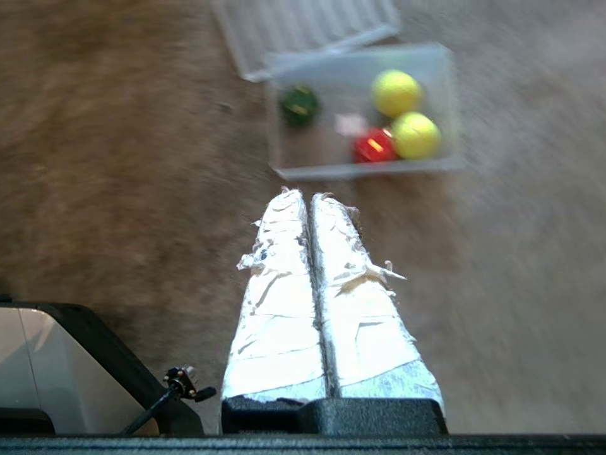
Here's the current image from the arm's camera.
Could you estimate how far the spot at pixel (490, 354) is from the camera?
Looks like 63.6 cm.

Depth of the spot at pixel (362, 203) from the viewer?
64.4 cm.

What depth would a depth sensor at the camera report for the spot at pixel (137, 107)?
Close to 63.4 cm.

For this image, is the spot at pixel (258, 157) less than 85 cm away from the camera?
Yes.

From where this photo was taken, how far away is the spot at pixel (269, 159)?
Around 64.0 cm.

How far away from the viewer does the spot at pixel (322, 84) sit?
Roughly 65.4 cm from the viewpoint.

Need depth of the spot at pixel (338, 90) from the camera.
Looks like 66.0 cm.

